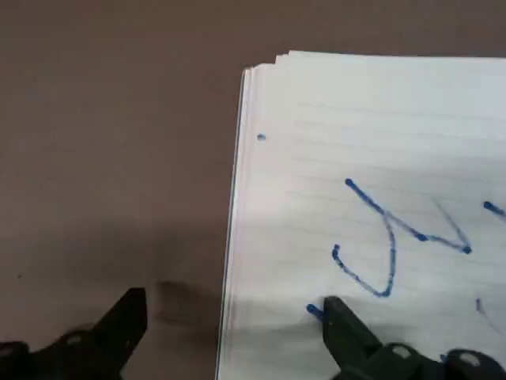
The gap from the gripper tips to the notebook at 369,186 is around 8 cm.
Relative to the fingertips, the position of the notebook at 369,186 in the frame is higher.
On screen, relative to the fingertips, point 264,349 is lower.
